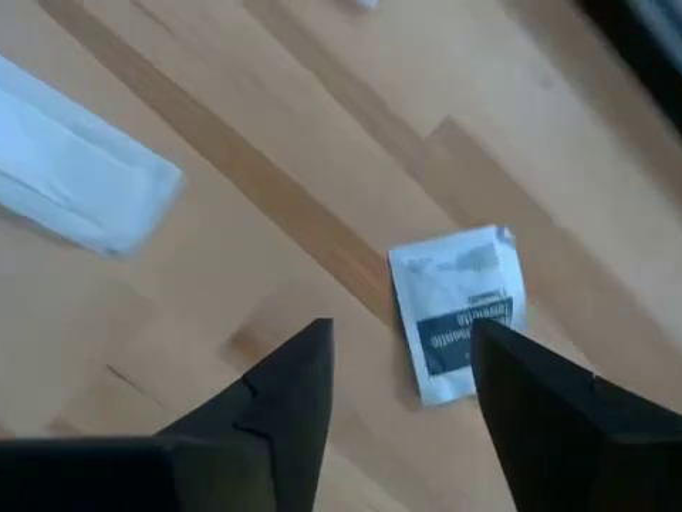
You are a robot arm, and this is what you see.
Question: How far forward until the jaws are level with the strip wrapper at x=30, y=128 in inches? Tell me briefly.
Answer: Roughly 1.6 inches.

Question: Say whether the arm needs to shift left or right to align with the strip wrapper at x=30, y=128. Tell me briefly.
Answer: Easy: left.

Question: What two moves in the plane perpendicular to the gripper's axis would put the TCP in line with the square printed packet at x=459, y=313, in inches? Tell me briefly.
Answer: Go 0.9 inches to the right and 1.0 inches down.

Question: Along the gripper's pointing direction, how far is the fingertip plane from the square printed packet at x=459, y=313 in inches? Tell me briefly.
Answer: About 2.2 inches along the axis.

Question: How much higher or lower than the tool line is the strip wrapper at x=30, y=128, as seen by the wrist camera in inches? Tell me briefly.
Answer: The strip wrapper at x=30, y=128 is 1.7 inches up.

